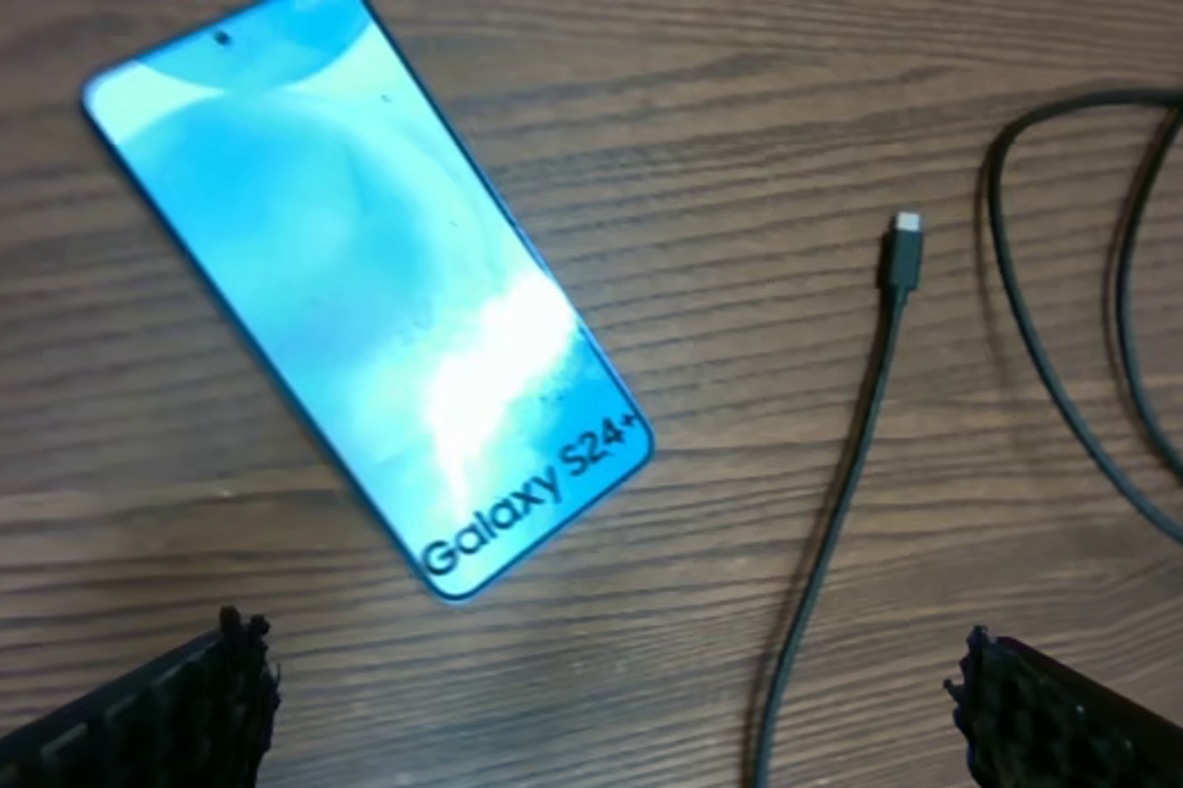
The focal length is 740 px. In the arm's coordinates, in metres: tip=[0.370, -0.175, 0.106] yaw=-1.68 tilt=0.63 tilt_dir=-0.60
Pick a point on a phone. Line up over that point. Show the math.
Phone: pixel (276, 132)
Spot straight below the gripper: (489, 567)
Offset right in the image: about -0.057 m
Offset up in the image: about 0.110 m
Image right, in the arm's axes = (cos(yaw), sin(yaw)) = (cos(-1.68), sin(-1.68)) = (-0.109, -0.994)
Image up, in the arm's axes = (-sin(yaw), cos(yaw)) = (0.994, -0.109)
Move = offset right * image right + offset up * image up = -0.057 * (-0.109, -0.994) + 0.110 * (0.994, -0.109) = (0.116, 0.045) m
Goal = tip + move = (0.370, -0.175) + (0.116, 0.045) = (0.486, -0.130) m
Length of the move = sqrt(0.116^2 + 0.045^2) = 0.124 m
Lined up before the move (within 0.02 m)? 0.124 >= 0.02, so no
